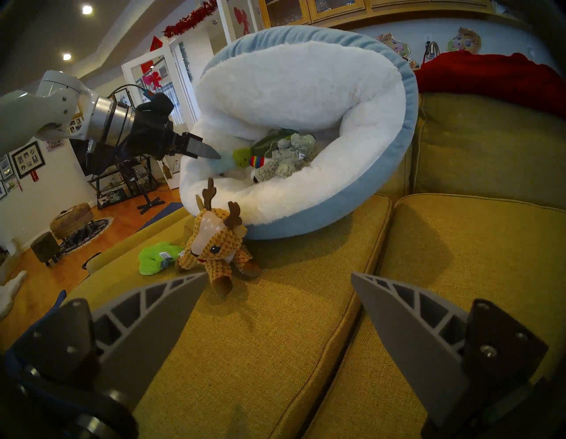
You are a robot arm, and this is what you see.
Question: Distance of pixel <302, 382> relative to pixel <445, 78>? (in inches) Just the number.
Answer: 24.8

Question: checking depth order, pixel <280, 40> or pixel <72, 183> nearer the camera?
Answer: pixel <280, 40>

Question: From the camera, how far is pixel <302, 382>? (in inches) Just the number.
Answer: 8.5

